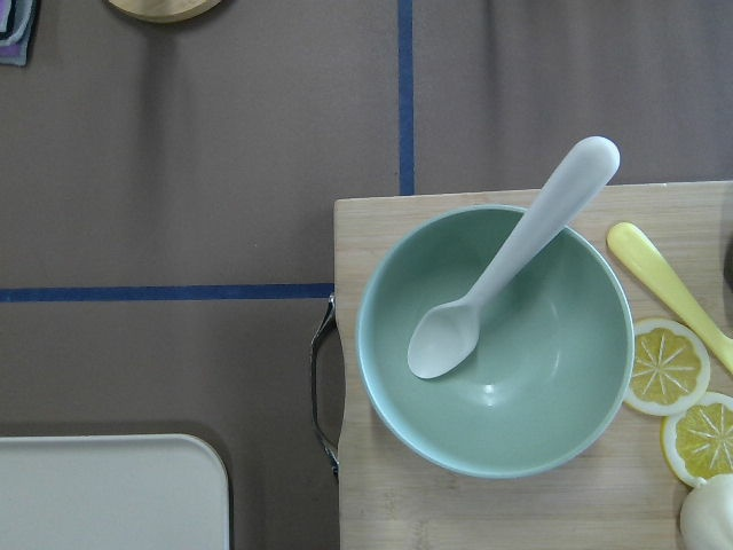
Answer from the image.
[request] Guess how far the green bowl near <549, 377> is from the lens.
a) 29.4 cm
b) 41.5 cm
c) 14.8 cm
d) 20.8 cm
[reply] a
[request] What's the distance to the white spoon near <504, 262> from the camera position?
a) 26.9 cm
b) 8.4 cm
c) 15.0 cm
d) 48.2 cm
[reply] a
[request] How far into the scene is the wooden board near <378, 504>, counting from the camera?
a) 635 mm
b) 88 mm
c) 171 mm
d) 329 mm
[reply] d
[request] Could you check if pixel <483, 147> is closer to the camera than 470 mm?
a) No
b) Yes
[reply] b
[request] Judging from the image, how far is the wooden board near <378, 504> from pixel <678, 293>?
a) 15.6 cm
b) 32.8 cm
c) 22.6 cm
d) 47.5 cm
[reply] c
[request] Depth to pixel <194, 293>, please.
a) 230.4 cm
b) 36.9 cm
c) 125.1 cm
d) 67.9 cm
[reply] b
